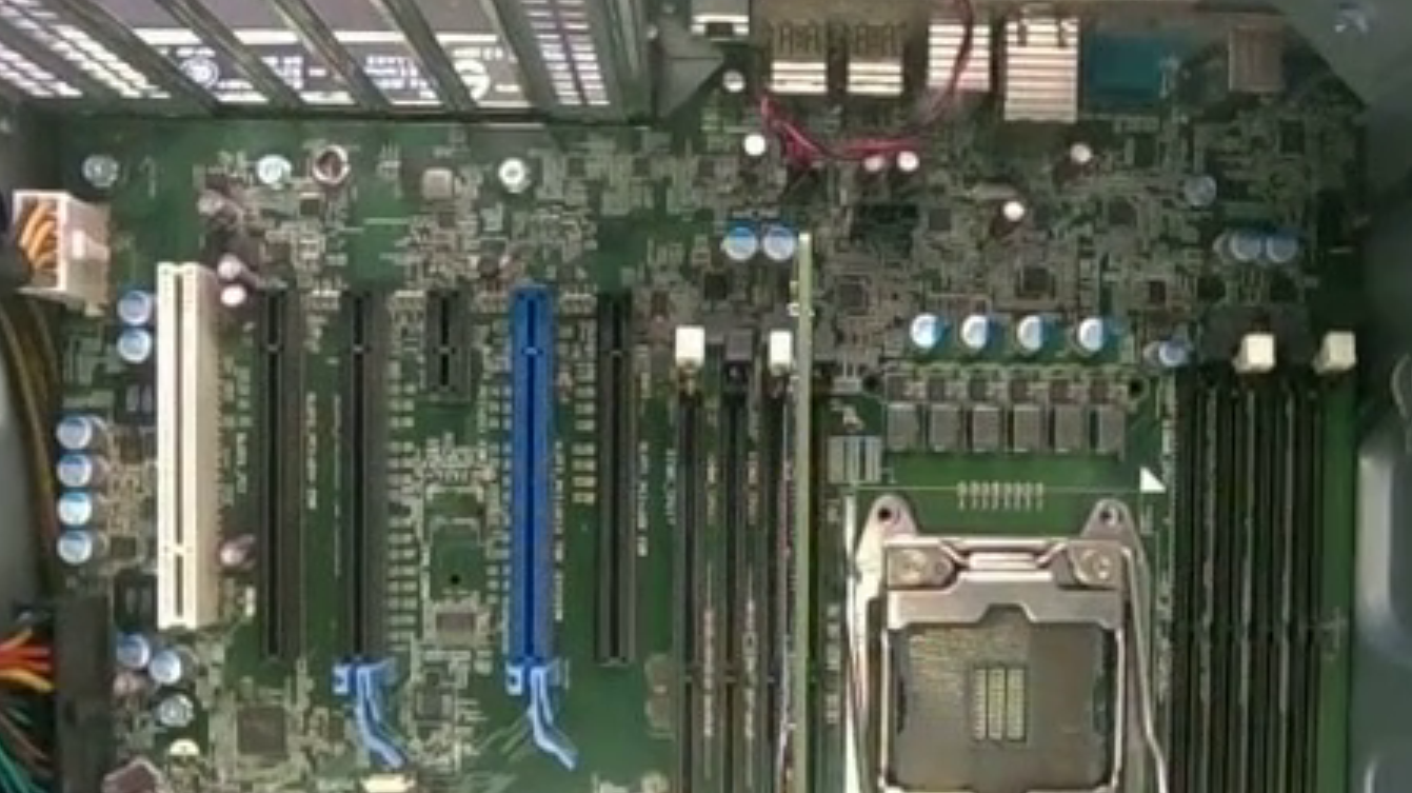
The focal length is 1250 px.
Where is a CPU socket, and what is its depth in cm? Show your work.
Pixel: (1006, 756)
Edge pixels: (848, 696), (1151, 700)
Apparent size = sqrt((1151 - 848)^2 + (700 - 696)^2) = 303 px
Physical size: about 7.6 cm
Distance from the camera = focal length * physical size / apparent size = 1250 * 7.6 / 303 = 31.4 cm
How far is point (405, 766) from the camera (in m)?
0.306
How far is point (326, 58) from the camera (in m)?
0.264
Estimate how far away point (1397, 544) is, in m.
0.301
